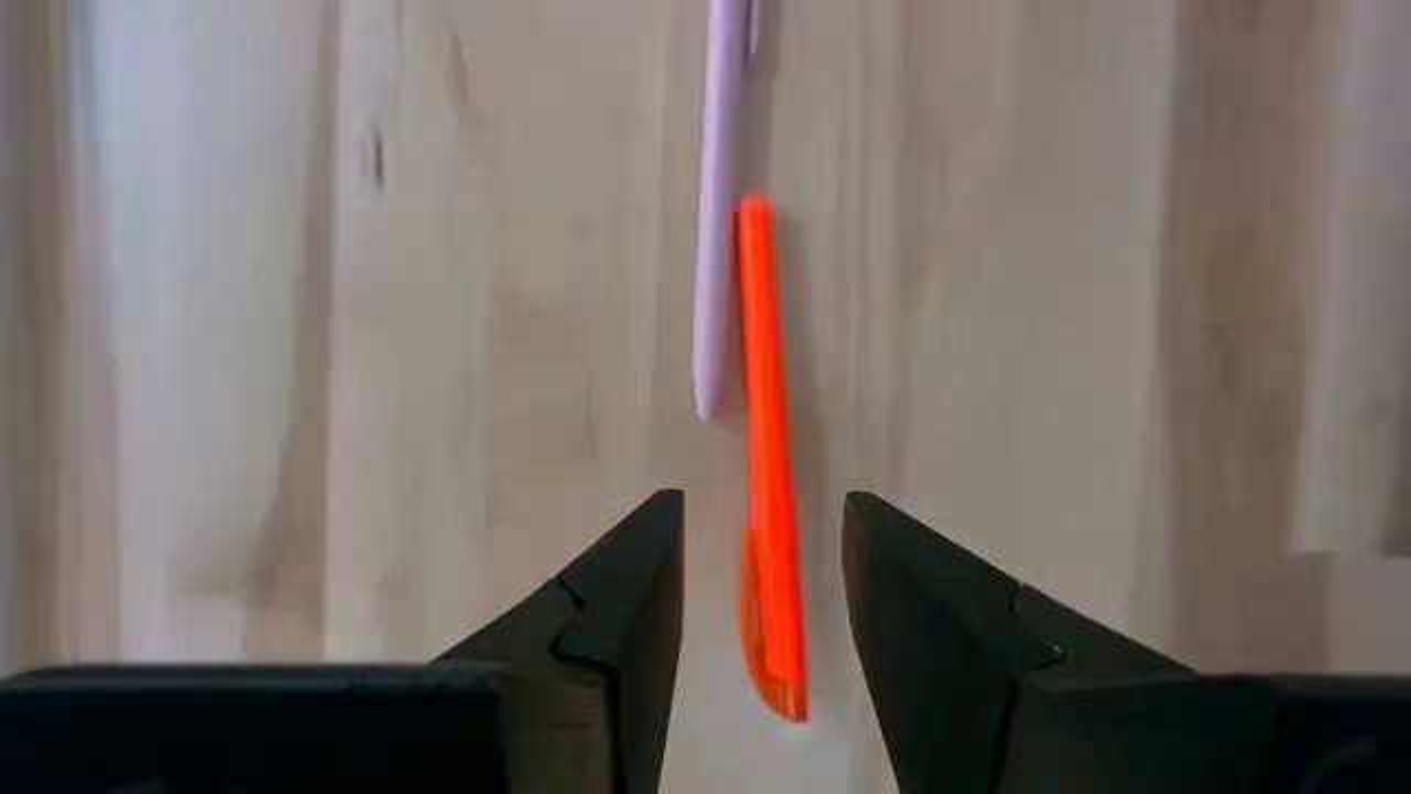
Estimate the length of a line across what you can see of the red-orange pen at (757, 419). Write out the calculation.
True span ≈ 12.9 cm
Endpoints: (743, 199), (777, 710)
Span in pixels = √((777 - 743)² + (710 - 199)²) = 512 px
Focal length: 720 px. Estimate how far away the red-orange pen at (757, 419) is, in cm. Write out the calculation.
Distance from the camera = focal length × true span / span in pixels = 720 × 12.9 / 512 = 18.1 cm
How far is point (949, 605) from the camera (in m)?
0.070
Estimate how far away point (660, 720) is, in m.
0.082
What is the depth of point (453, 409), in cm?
18.0
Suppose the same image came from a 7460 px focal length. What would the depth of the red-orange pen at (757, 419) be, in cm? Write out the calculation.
Distance from the camera = focal length × true span / span in pixels = 7460 × 12.9 / 512 = 188.0 cm
